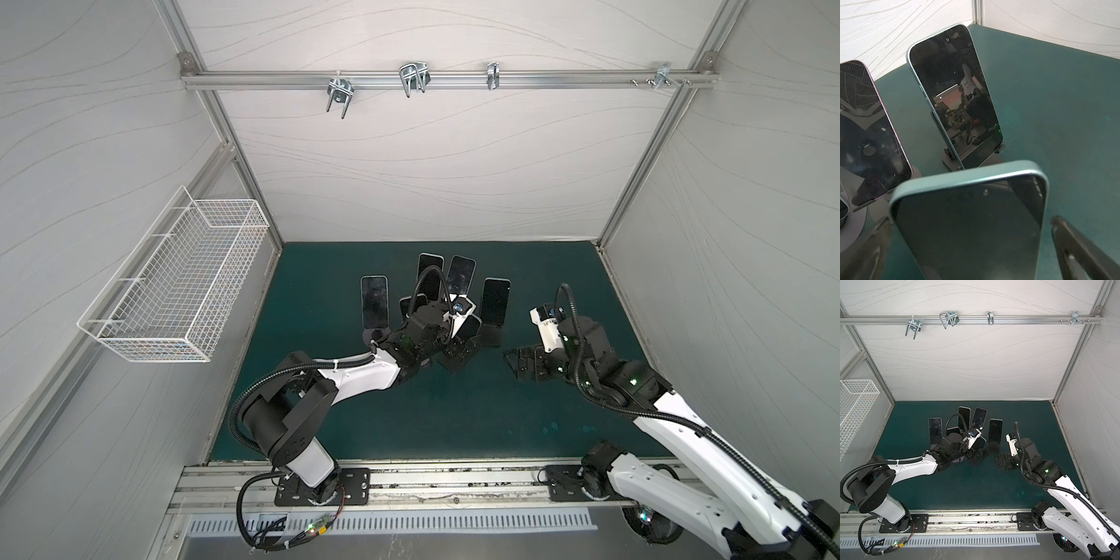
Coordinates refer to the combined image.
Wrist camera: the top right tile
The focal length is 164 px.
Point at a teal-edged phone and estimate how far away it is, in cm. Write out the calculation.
Location: (967, 221)
Opposite edges: (894, 222), (1043, 222)
Size in pixels = 1043 - 894 = 149 px
True size ≈ 7.1 cm
Depth = focal length × true size / size in pixels = 164 × 7.1 / 149 = 7.8 cm
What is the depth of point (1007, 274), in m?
0.10
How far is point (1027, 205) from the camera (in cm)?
7.6
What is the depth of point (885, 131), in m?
0.19
